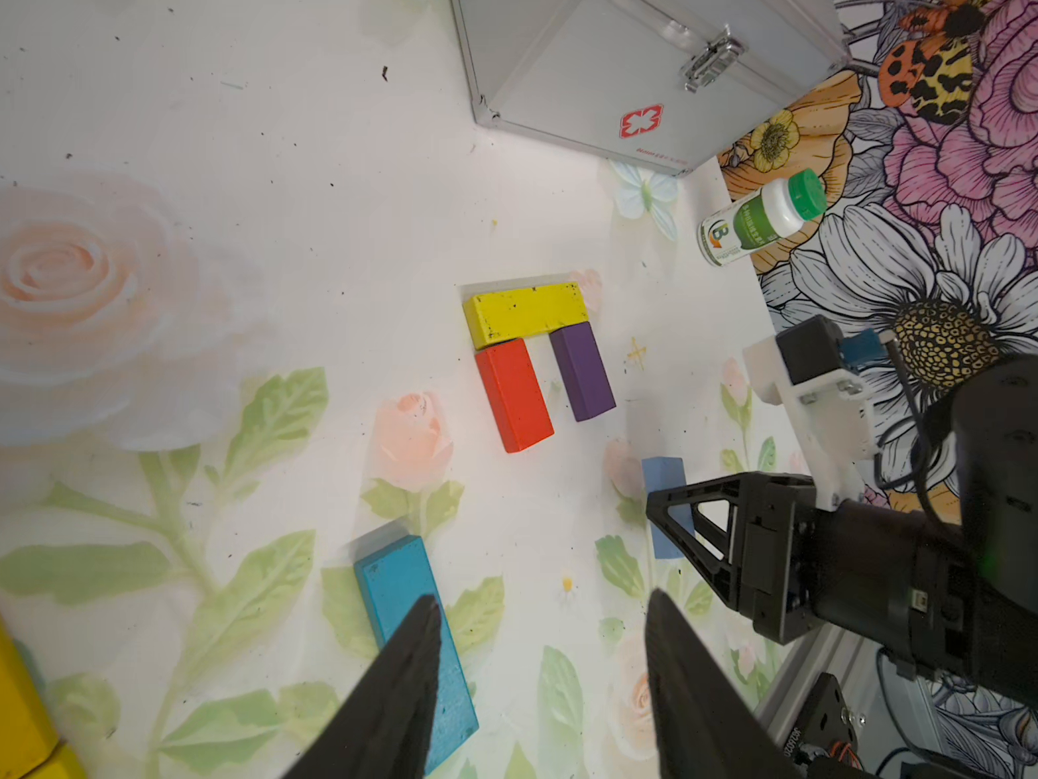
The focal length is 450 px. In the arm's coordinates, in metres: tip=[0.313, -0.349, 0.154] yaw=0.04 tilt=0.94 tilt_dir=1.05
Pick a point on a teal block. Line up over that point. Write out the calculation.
Teal block: at (401, 589)
Going straight down, the gripper lands at: (368, 560)
Error right in the image ≈ 0.016 m
Error up in the image ≈ -0.013 m
Image right, in the arm's axes = (cos(yaw), sin(yaw)) = (cos(0.04), sin(0.04)) = (0.999, 0.040)
Image up, in the arm's axes = (-sin(yaw), cos(yaw)) = (-0.040, 0.999)
Move = error right × image right + error up × image up = 0.016 × (0.999, 0.040) + (-0.013) × (-0.040, 0.999) = (0.017, -0.012) m
New position = tip + move = (0.313, -0.349) + (0.017, -0.012) = (0.330, -0.361) m
Length of the move = √(0.017² + (-0.012)²) = 0.021 m
Lined up to begin with (within 0.02 m)? 0.021 ≥ 0.02, so no
